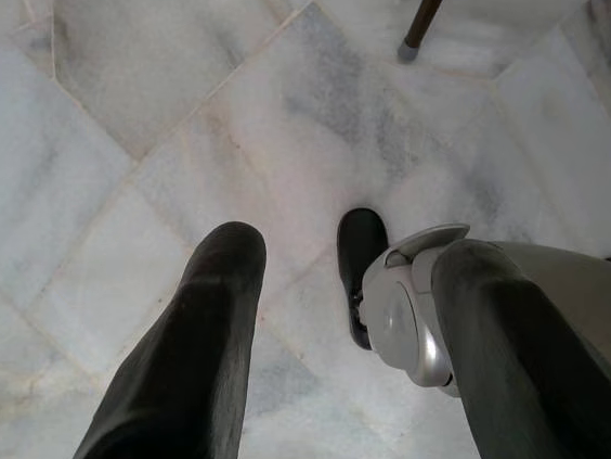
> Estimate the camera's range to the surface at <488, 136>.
24.0 inches.
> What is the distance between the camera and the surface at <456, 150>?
24.2 inches.
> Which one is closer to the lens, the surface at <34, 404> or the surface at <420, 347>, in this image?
The surface at <420, 347>.
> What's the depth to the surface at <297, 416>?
25.5 inches.
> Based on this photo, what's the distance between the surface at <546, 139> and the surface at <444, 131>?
5.6 inches.
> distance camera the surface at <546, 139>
23.9 inches.
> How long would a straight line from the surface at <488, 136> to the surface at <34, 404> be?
30.6 inches.
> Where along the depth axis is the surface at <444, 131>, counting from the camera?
24.1 inches.
